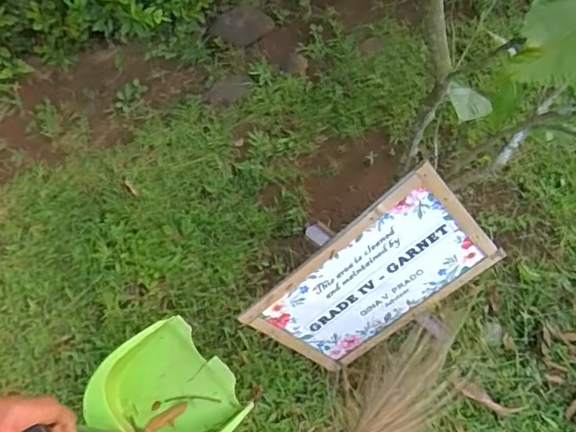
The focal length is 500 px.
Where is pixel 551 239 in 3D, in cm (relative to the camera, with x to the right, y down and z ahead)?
(70.6, 6.3, 134.3)

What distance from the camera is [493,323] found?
1224 mm

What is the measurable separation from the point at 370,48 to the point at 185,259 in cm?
103.6

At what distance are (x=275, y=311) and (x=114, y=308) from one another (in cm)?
47.1

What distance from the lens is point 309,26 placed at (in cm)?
177.2

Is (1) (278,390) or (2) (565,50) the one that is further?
(1) (278,390)

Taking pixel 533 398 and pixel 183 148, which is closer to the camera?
pixel 533 398

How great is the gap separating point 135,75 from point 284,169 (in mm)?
643

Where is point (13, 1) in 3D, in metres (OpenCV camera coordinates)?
(-0.756, -0.592, 1.385)

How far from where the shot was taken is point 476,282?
1.265 meters

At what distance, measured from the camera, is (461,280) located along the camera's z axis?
3.519ft

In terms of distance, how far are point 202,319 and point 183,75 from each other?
2.737 feet

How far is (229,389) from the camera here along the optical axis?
3.718 ft

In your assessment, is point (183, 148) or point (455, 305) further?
point (183, 148)

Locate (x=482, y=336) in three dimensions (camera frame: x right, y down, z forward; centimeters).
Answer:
(46.8, 29.1, 120.5)

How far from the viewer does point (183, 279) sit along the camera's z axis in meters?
1.301

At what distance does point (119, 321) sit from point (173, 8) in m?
0.975

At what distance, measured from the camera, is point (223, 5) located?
68.27 inches

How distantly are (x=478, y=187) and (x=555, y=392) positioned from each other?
0.572 metres

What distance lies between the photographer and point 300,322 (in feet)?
3.488

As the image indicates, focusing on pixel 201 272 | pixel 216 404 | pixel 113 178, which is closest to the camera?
pixel 216 404

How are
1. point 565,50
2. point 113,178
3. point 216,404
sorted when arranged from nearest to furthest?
point 565,50
point 216,404
point 113,178

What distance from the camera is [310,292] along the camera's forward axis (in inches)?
40.22
